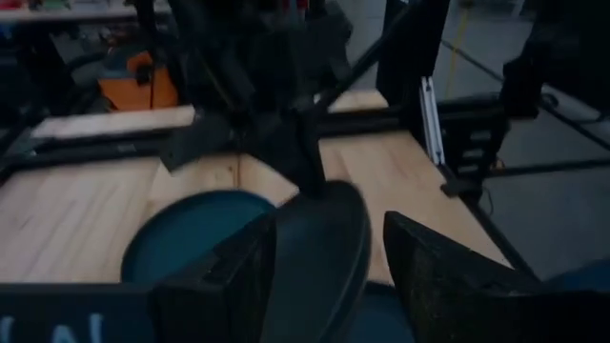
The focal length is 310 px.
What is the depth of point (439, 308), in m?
0.071
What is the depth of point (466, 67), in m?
3.116
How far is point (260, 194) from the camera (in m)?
0.484
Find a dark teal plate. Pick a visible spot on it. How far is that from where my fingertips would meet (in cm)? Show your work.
Where the fingertips would meet: at (335, 228), depth ≈ 11.0 cm
Dark teal plate: at (206, 217), depth ≈ 42.6 cm
Forward = object depth - fingertip depth = 42.6 - 11.0 = 31.6 cm
Right of the fingertips ≈ -14.9 cm
Down from the fingertips ≈ 4.0 cm
Total distance = √(forward² + right² + down²) = √(31.6² + (-14.9)² + 4.0²) = 35.2 cm
